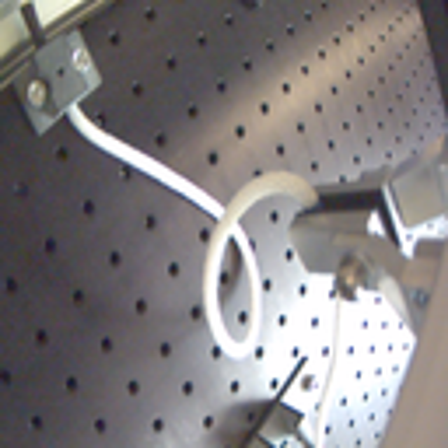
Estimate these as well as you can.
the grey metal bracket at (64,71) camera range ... 6.1 inches.
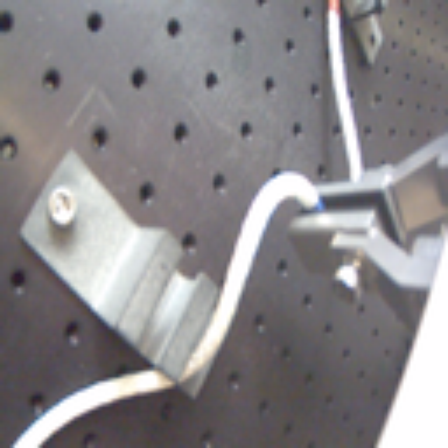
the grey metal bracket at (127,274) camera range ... 4.7 inches.
